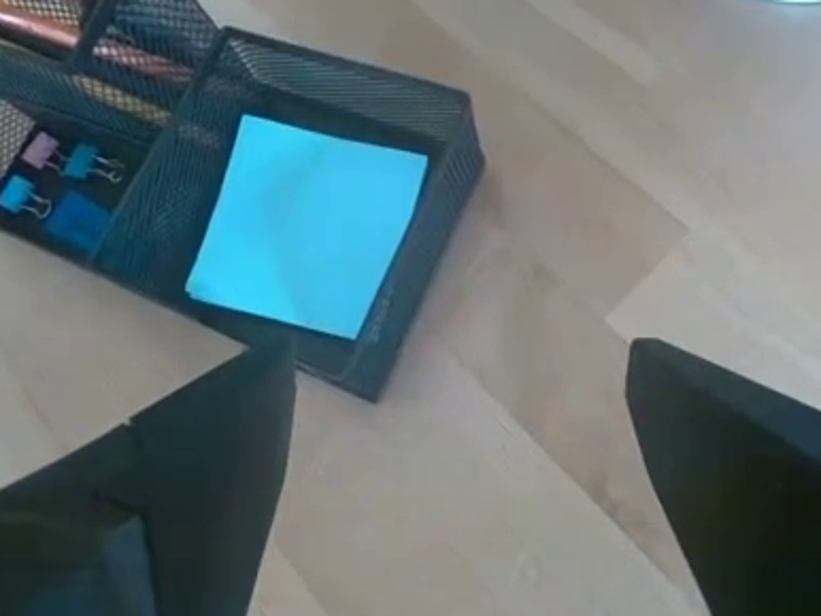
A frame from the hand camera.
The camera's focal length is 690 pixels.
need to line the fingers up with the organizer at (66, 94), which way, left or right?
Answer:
left
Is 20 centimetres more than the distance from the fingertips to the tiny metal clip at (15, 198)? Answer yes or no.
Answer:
no
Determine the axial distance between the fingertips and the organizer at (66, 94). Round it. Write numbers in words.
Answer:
sixteen centimetres
